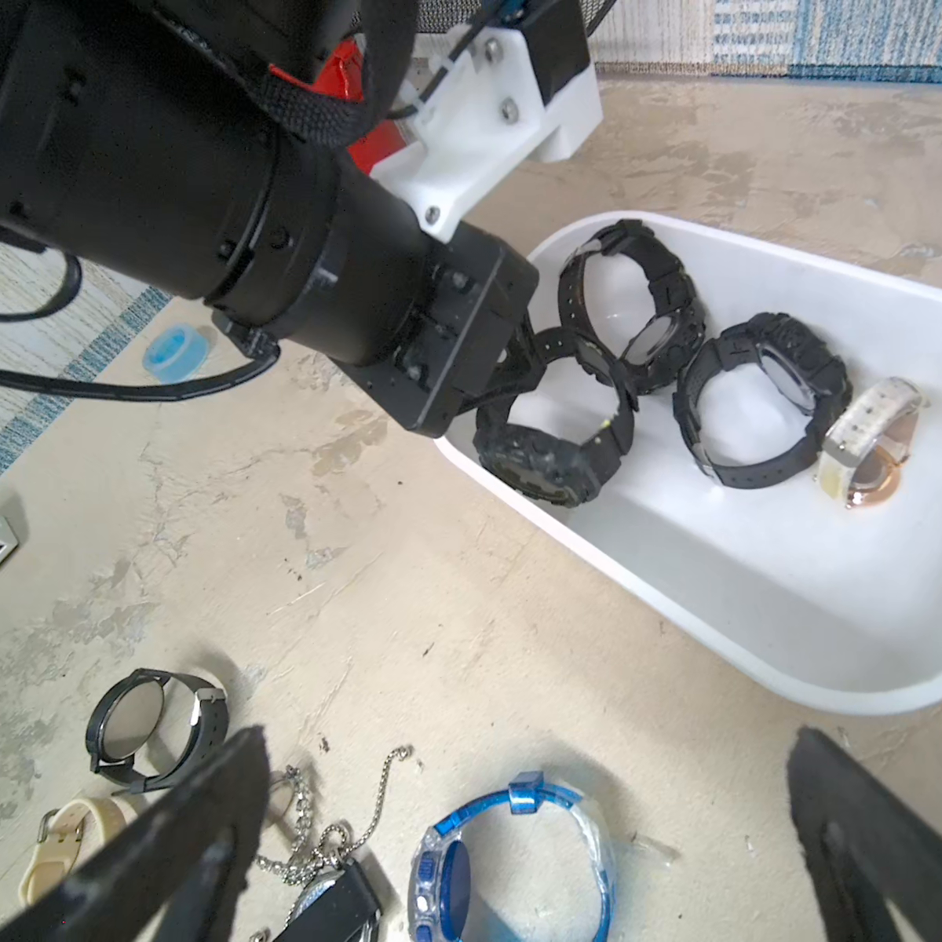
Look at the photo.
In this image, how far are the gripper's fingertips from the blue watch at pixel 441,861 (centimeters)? 14.4
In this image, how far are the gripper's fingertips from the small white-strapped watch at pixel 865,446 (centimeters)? 18.5
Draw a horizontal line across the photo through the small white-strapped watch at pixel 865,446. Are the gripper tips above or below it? below
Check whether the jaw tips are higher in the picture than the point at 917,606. no
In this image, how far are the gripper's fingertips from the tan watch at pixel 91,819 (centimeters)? 32.8
